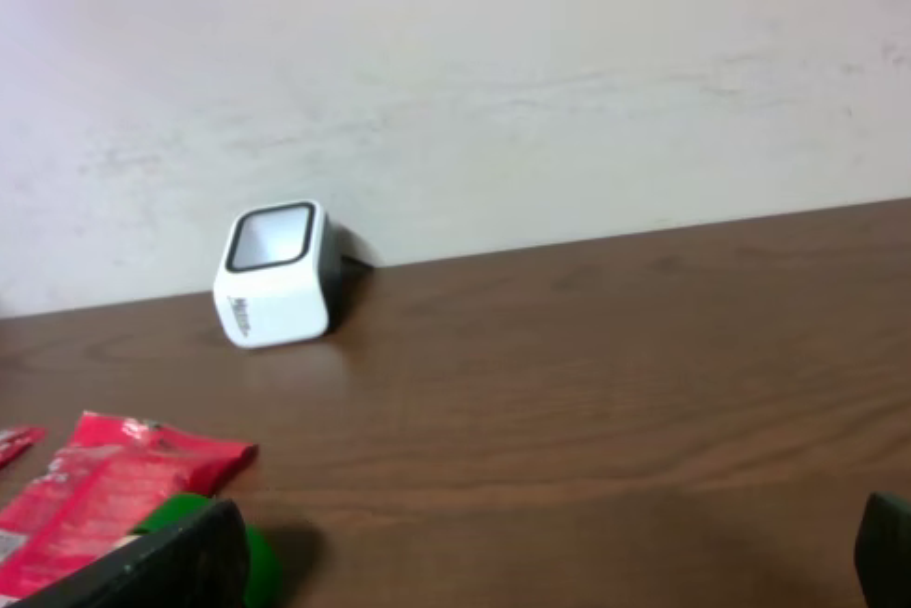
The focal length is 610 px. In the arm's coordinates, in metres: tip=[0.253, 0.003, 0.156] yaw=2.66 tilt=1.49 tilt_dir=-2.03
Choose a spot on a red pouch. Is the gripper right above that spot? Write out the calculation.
Red pouch: at (131, 462)
Where the gripper would land: below the image
Offset right in the image ~ -0.261 m
Offset up in the image ~ 0.192 m
Image right, in the arm's axes = (cos(yaw), sin(yaw)) = (cos(2.66), sin(2.66)) = (-0.886, 0.463)
Image up, in the arm's axes = (-sin(yaw), cos(yaw)) = (-0.463, -0.886)
Move = offset right * image right + offset up * image up = -0.261 * (-0.886, 0.463) + 0.192 * (-0.463, -0.886) = (0.142, -0.291) m
New position = tip + move = (0.253, 0.003) + (0.142, -0.291) = (0.395, -0.288) m
Length of the move = sqrt(0.142**2 + (-0.291)**2) = 0.324 m
Lined up (within 0.02 m)? 0.324 >= 0.02, so no
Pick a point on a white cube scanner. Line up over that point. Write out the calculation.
White cube scanner: at (276, 290)
Where the gripper would land: below the image
Offset right in the image ~ -0.239 m
Offset up in the image ~ 0.369 m
Image right, in the arm's axes = (cos(yaw), sin(yaw)) = (cos(2.66), sin(2.66)) = (-0.886, 0.463)
Image up, in the arm's axes = (-sin(yaw), cos(yaw)) = (-0.463, -0.886)
Move = offset right * image right + offset up * image up = -0.239 * (-0.886, 0.463) + 0.369 * (-0.463, -0.886) = (0.041, -0.438) m
New position = tip + move = (0.253, 0.003) + (0.041, -0.438) = (0.294, -0.435) m
Length of the move = sqrt(0.041**2 + (-0.438)**2) = 0.440 m
Lined up to begin with (within 0.02 m)? 0.440 >= 0.02, so no
